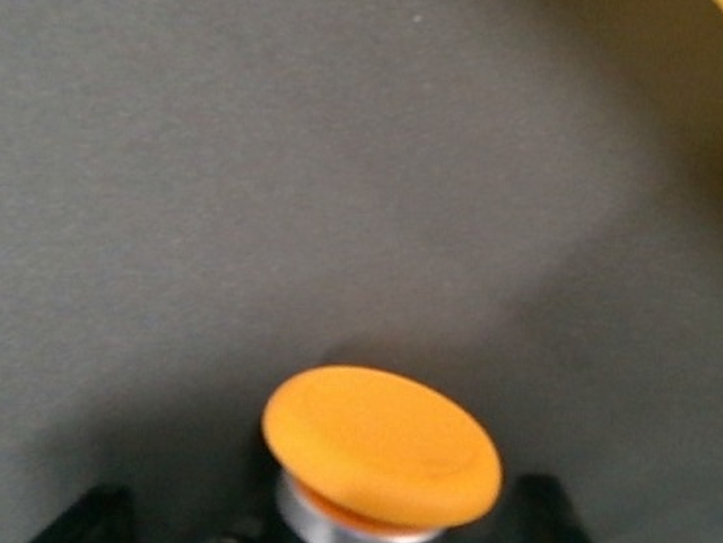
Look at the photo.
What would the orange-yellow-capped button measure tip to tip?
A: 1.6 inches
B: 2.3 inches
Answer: A: 1.6 inches
